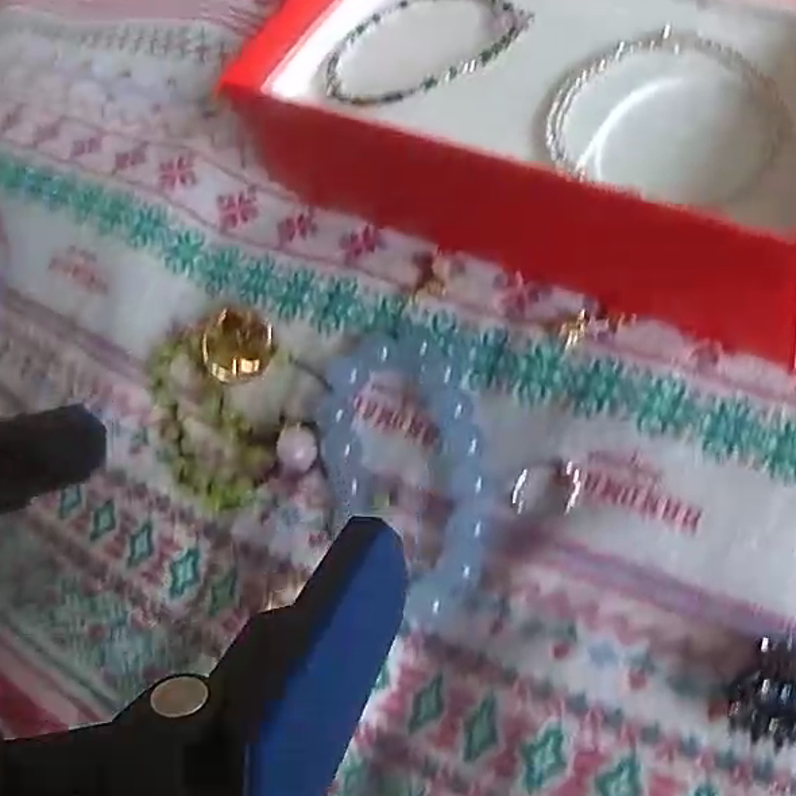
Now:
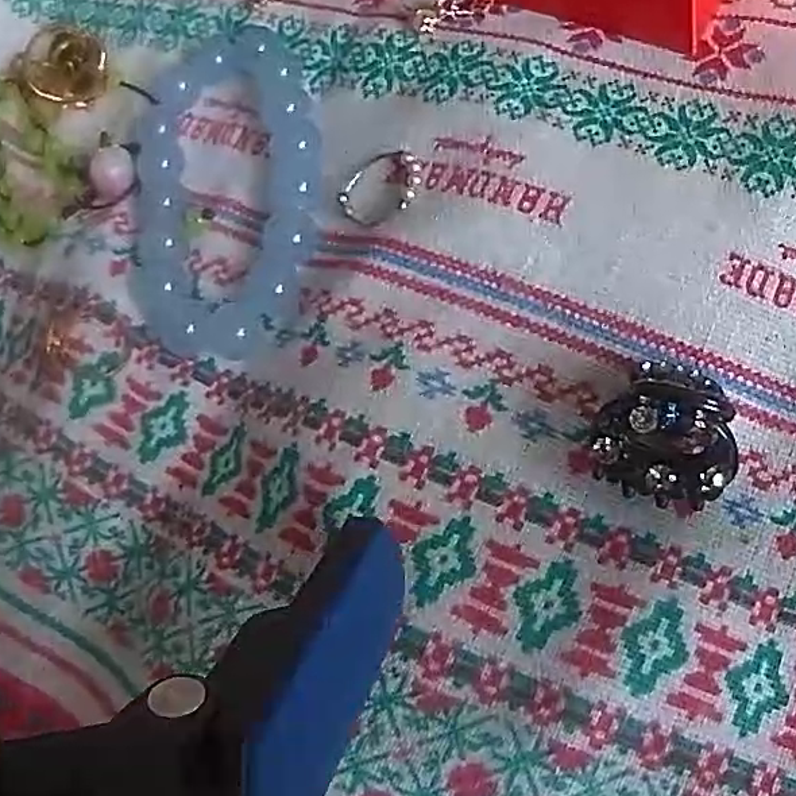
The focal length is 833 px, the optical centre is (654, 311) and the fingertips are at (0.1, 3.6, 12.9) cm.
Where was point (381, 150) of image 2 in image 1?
[542, 456]
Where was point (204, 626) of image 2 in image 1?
out of view
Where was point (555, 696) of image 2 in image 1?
out of view
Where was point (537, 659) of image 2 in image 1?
out of view
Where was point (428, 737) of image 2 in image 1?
out of view
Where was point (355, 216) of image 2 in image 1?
[521, 509]
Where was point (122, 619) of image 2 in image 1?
out of view
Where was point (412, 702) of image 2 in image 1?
out of view
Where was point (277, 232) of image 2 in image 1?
[459, 523]
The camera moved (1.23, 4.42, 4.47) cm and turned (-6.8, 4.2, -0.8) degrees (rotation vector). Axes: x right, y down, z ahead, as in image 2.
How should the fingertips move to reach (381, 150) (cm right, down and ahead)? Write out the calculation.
Same point in image 1: (542, 456)
Lens distortion: large, but it has little effect on this depth
Without the rotation = (542, 456) rotated by (6.8, -4.2, 0.8) degrees = (480, 355)
Shift in y = 355 − 150 = 205 px
Pixels from centre = 355 − 311 = 44 px
Depth = (focal length × move down − pixels from centre × move ahead) ÷ shift = (833 × 4.42 − 44 × 4.47) ÷ 205 = (3681.86 − 196.68) ÷ 205 = 3485.18 ÷ 205 = 17.0 cm
Right of the camera ≈ -5.9 cm
Down from the camera ≈ -3.5 cm
Offset = (right, down, depth) − fingertips = (-5.9, -3.5, 17.0) − (0.1, 3.6, 12.9) = (-6.0, -7.1, 4.1) cm
Between the fingers? no
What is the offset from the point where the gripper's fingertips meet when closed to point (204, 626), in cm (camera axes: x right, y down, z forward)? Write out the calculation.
Same point in image 1: out of view, so can't triangulate
Depth ≈ 11.8 cm
Right of the camera ≈ -7.6 cm
Down from the camera ≈ 5.3 cm
Offset = (right, down, depth) − fingertips = (-7.6, 5.3, 11.8) − (0.1, 3.6, 12.9) = (-7.7, 1.7, -1.1) cm
Between the fingers? no
